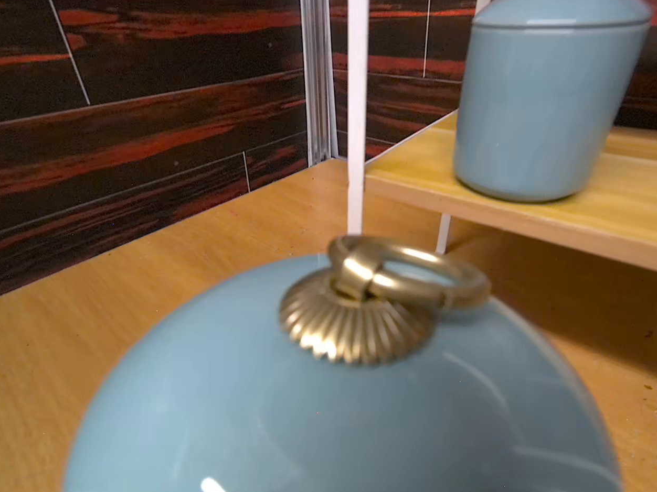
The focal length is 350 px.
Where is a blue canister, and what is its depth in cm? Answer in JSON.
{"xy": [560, 35], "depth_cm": 14.6}
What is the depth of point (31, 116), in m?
0.44
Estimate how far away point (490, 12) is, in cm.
16.4
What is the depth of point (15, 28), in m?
0.41
